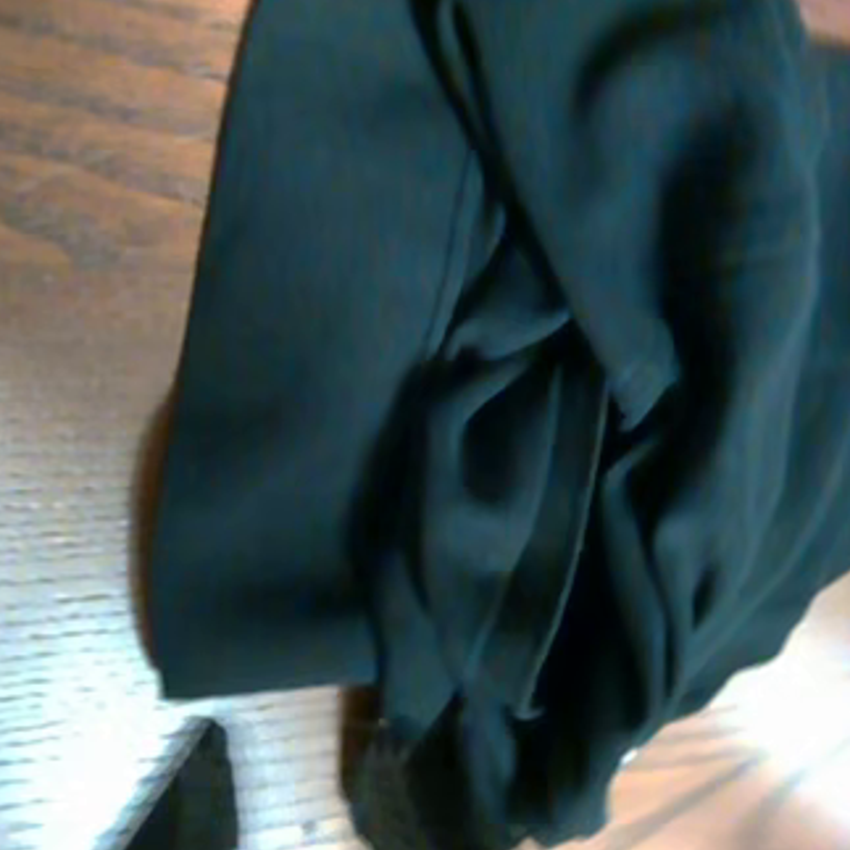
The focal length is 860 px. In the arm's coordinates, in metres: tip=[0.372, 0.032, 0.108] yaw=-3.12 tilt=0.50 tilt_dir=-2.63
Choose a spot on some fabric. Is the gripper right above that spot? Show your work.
Fabric: at (667, 306)
Spot straight below the gripper: (74, 492)
Error right in the picture ≈ 0.160 m
Error up in the picture ≈ 0.043 m
Picture right, in the arm's axes = (cos(yaw), sin(yaw)) = (cos(-3.12), sin(-3.12)) = (-1.000, -0.022)
Picture up, in the arm's axes = (-sin(yaw), cos(yaw)) = (0.022, -1.000)
Move = error right × picture right + error up × picture up = 0.160 × (-1.000, -0.022) + 0.043 × (0.022, -1.000) = (-0.159, -0.047) m
Goal = tip + move = (0.372, 0.032) + (-0.159, -0.047) = (0.213, -0.015) m
Distance to move = √((-0.159)² + (-0.047)²) = 0.166 m
Lined up (within 0.02 m)? 0.166 ≥ 0.02, so no
